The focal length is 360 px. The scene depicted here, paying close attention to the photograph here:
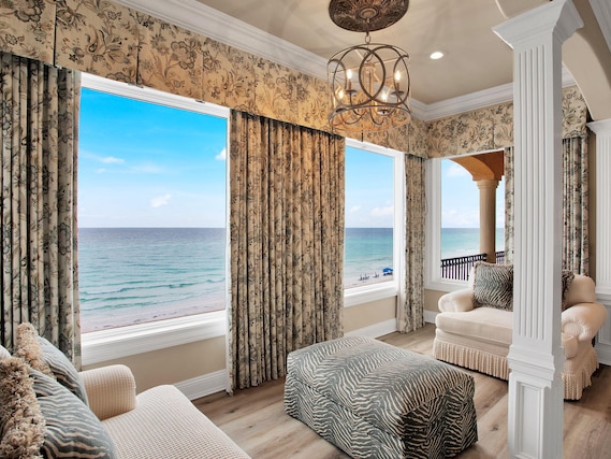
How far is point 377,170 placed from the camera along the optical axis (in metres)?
4.73

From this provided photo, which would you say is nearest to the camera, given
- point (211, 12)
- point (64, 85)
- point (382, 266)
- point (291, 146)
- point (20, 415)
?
point (20, 415)

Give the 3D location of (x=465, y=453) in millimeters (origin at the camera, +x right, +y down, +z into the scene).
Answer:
(929, 1296, 2083)

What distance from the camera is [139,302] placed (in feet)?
9.24

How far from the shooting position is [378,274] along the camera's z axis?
15.9 feet

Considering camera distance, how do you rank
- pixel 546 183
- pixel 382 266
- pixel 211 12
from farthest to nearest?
pixel 382 266, pixel 211 12, pixel 546 183

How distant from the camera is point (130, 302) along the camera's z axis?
9.03 feet

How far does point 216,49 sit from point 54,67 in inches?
42.9

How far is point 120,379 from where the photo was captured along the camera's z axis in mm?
1758

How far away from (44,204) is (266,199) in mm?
1531

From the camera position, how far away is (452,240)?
6.06m

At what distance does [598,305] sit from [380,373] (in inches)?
95.1

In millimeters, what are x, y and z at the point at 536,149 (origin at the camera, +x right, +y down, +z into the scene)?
(1080, -371, 1675)

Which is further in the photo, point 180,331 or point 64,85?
point 180,331

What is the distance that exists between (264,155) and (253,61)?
753mm

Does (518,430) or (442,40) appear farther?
(442,40)

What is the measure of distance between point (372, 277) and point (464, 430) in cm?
275

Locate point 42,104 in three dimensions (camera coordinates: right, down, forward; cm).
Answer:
(-150, -71, 207)

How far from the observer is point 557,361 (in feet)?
5.49

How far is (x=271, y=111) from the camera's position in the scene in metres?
3.04

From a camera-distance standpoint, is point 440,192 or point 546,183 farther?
point 440,192

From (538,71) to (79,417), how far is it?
2234 mm

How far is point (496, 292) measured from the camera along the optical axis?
3581 mm
